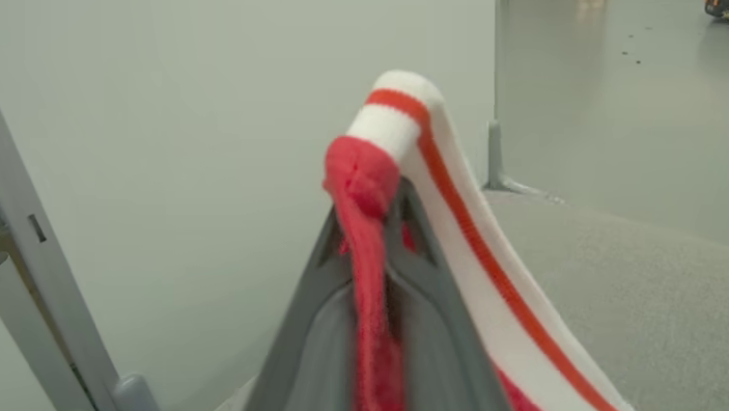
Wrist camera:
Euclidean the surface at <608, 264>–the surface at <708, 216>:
95.6 centimeters.
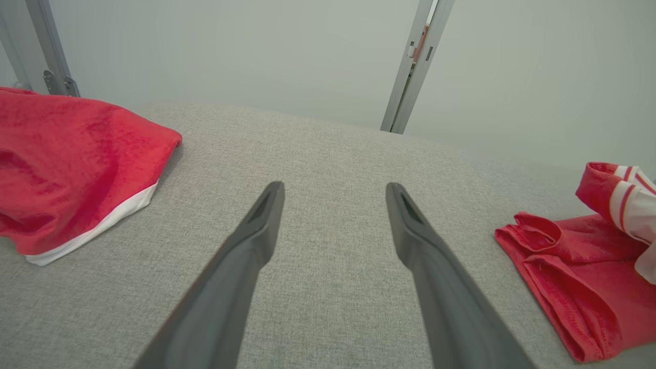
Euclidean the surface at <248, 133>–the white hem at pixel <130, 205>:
18.2 centimeters.
